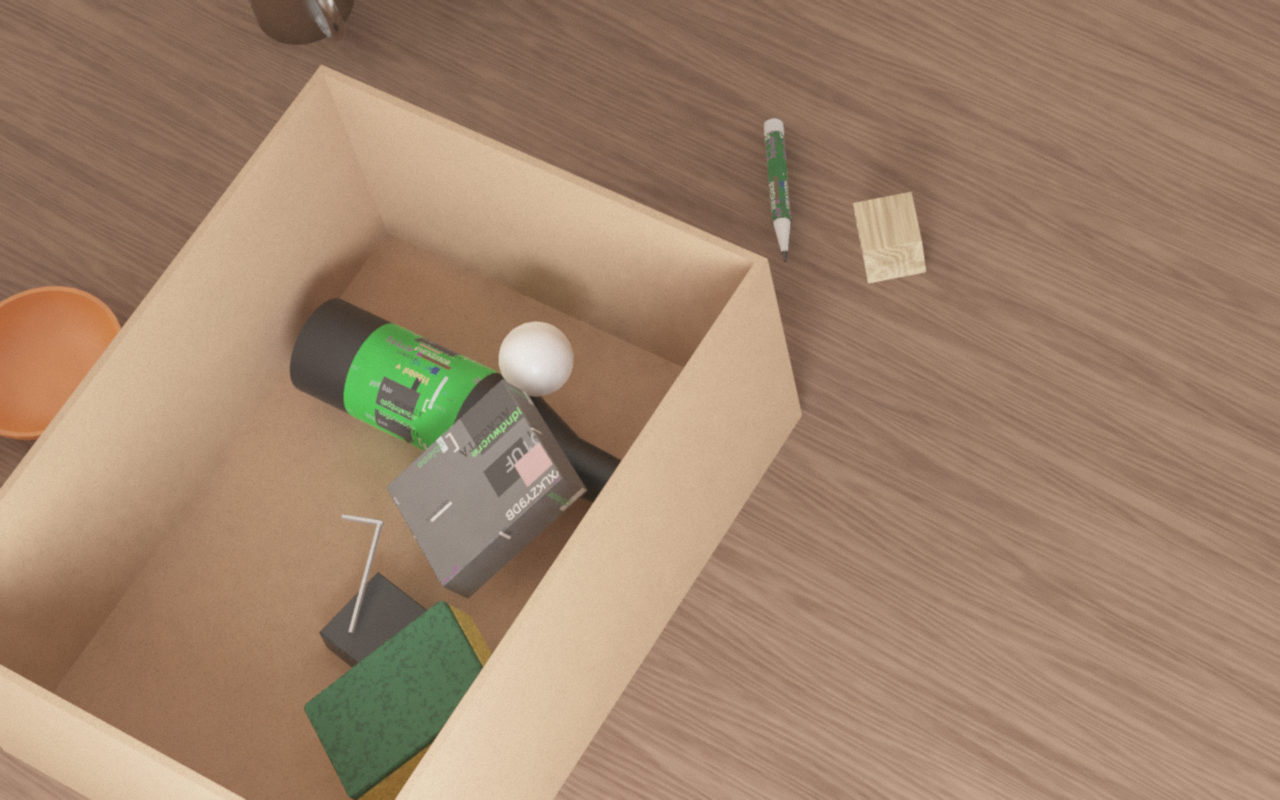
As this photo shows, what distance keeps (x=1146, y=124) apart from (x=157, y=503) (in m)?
0.63

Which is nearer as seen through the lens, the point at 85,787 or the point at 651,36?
the point at 85,787

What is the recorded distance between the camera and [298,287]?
1.90 metres

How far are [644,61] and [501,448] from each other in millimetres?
344

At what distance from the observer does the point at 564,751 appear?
1.75 meters

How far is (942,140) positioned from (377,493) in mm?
407

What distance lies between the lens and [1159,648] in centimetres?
175.1

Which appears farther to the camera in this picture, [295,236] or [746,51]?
[746,51]

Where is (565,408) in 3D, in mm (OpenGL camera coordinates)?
(-44, -5, -1884)

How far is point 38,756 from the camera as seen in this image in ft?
5.86

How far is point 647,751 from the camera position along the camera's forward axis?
5.797 ft

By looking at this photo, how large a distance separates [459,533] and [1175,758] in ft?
1.35

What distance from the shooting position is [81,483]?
177.6 cm

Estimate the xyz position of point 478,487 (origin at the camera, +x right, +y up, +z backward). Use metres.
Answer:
(-0.090, -0.049, -1.774)

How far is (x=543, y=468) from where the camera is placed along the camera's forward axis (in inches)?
69.03

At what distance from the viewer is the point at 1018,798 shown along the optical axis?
1719 millimetres

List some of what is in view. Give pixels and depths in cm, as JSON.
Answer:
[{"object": "ball", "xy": [536, 358], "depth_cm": 180.3}, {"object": "bowl", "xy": [47, 353], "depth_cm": 196.0}]

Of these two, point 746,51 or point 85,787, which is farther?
point 746,51
